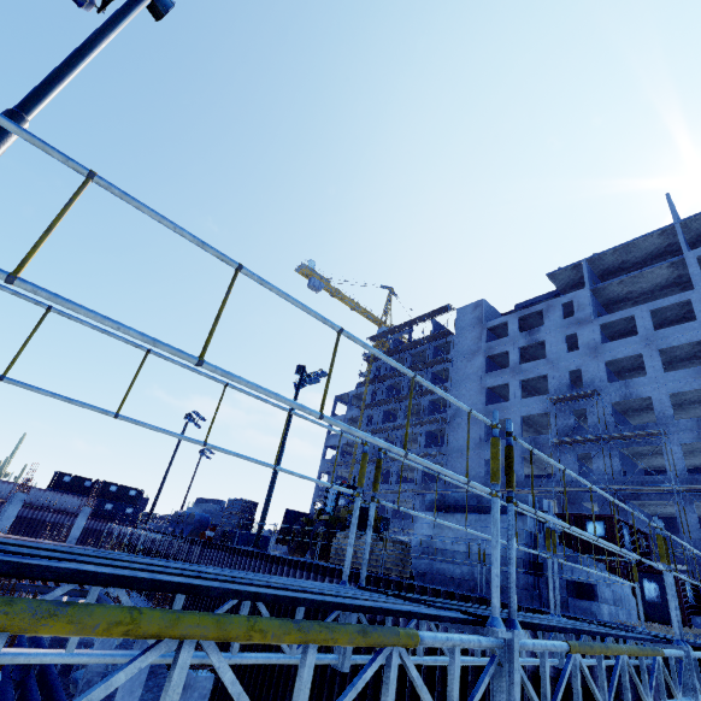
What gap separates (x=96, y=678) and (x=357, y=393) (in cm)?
4603

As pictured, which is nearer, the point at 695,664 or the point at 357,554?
the point at 695,664

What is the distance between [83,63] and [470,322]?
151ft

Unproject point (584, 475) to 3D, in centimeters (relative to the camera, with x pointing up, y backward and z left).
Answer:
(-1178, -3526, -2209)

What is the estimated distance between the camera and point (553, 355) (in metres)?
37.9

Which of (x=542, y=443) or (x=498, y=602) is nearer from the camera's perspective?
(x=498, y=602)

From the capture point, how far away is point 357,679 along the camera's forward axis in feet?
5.35

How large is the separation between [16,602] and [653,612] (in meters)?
27.0

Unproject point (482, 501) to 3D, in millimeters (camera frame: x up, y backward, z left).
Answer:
(-5123, -12770, -4477)

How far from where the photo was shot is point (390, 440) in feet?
176

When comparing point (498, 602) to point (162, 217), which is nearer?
point (162, 217)

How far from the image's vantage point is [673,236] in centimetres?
3576

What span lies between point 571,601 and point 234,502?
69.4 feet

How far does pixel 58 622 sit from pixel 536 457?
41555 millimetres

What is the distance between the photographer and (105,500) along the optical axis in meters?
57.5

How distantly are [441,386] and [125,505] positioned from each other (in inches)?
1982

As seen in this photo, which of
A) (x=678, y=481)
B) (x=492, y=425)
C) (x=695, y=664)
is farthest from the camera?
(x=678, y=481)

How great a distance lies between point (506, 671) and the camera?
2208mm

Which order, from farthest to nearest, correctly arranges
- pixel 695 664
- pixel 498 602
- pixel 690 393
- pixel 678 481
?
pixel 690 393 → pixel 678 481 → pixel 695 664 → pixel 498 602

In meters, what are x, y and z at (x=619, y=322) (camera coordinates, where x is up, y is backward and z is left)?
(2.61, -35.65, -25.59)

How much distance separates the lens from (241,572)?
8.01 ft

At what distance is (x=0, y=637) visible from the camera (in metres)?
1.01

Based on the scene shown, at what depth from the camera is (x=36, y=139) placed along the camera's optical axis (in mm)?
1394
